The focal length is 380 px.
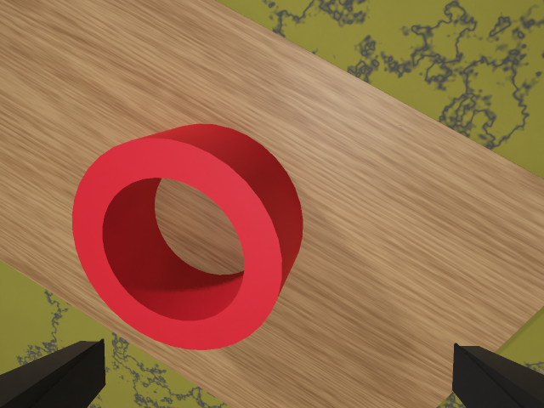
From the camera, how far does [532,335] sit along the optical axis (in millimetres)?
199

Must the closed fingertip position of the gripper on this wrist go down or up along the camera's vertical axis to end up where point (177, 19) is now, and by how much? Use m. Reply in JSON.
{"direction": "up", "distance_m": 0.137}

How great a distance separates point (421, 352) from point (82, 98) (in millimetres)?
247

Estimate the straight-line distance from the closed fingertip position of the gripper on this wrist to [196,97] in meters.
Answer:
0.150

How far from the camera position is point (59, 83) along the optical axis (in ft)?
0.738

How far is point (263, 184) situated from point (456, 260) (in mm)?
108

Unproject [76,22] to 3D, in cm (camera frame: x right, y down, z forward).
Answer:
(-10.8, -10.0, 20.9)

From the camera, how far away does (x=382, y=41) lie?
17.4 cm

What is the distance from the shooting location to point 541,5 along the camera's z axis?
0.154 m

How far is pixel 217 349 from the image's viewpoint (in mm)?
259

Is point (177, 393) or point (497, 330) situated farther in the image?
point (177, 393)

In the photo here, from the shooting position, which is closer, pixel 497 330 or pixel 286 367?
pixel 497 330

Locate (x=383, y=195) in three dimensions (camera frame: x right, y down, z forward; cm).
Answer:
(5.7, -0.5, 19.4)

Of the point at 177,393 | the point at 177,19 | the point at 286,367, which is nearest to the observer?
the point at 177,19

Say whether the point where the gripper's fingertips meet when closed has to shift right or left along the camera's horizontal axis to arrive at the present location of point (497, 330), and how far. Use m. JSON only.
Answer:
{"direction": "right", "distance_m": 0.118}

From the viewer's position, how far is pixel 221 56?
0.194 metres

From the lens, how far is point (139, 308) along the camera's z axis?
20.0cm

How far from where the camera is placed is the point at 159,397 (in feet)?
0.966

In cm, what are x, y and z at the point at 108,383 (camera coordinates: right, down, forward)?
(-13.2, 14.5, 30.6)

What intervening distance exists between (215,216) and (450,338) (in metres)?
0.149

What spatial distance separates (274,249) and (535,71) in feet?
0.444

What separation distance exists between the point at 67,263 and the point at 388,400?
23.5cm

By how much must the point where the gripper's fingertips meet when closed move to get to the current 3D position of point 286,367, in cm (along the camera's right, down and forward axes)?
(0.8, 6.5, 14.7)

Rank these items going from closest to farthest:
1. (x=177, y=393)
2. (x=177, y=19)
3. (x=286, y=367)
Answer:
(x=177, y=19)
(x=286, y=367)
(x=177, y=393)

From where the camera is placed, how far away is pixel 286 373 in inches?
9.83
